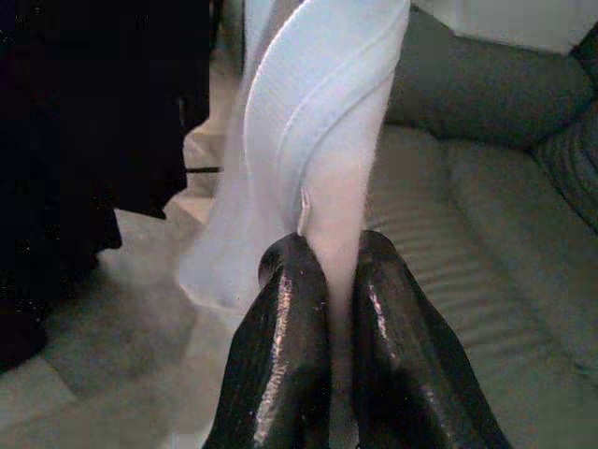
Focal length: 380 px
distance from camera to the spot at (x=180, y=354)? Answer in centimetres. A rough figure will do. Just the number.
72

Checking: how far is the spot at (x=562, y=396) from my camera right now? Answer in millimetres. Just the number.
364

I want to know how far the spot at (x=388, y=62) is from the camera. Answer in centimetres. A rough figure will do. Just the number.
7

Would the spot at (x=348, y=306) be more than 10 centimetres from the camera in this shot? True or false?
False

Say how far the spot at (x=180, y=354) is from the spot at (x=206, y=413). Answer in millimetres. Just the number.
123

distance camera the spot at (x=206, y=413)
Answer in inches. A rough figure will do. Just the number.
25

